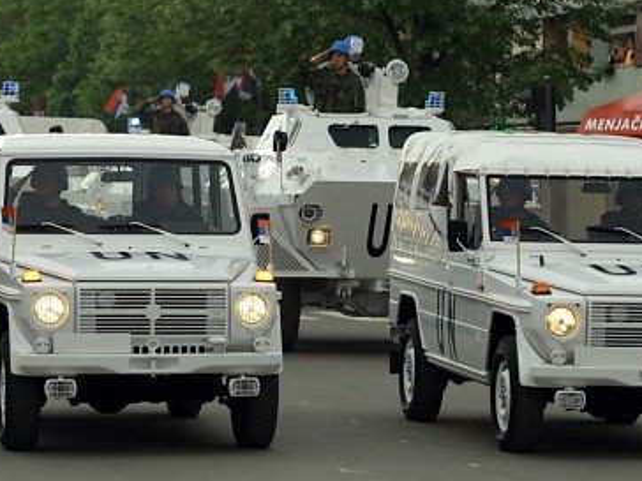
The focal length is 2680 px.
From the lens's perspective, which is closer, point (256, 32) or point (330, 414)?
point (330, 414)

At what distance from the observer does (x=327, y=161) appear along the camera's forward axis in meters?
28.2

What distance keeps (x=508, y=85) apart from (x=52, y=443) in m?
33.5

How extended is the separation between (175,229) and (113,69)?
5381 centimetres

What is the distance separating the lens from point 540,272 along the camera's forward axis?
1719 cm

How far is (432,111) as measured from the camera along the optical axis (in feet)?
95.9

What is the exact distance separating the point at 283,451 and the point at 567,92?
34.2m

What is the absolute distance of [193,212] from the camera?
58.3 ft

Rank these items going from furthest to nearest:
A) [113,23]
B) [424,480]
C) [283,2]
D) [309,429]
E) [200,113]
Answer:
[113,23] → [283,2] → [200,113] → [309,429] → [424,480]

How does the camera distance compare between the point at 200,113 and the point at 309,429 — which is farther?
the point at 200,113

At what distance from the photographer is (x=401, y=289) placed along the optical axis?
19971 mm

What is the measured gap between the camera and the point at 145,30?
70.1m

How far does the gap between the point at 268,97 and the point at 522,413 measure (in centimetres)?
4583

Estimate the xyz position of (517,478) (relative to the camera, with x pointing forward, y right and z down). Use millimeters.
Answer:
(15587, 1142, 1382)

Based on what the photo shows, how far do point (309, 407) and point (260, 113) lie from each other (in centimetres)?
4112

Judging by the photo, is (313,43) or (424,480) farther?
(313,43)

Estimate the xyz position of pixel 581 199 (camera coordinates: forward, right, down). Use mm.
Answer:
(18085, 1752, -273)

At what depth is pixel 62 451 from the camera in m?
16.7

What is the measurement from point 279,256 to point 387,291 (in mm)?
1177

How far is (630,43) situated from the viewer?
2434 inches

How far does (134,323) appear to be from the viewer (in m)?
16.2

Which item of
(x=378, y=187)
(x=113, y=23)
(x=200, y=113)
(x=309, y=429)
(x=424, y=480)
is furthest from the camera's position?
(x=113, y=23)

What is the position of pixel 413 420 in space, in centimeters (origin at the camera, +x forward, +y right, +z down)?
(1940, 67, 130)
